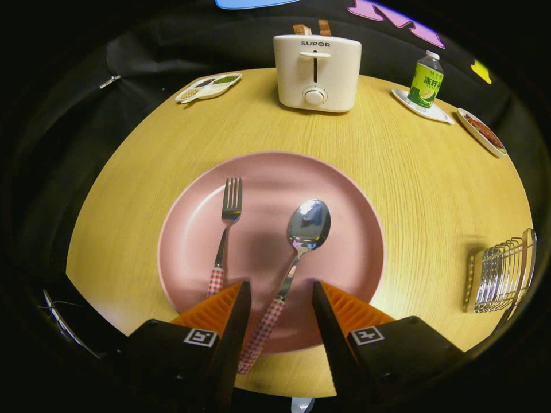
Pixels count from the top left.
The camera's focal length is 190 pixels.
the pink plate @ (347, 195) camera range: 0.173 meters
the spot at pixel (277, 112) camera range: 0.287 meters
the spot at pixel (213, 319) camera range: 0.084 meters
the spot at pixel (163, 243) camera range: 0.158 meters
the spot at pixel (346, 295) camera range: 0.112 meters
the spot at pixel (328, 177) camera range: 0.184 meters
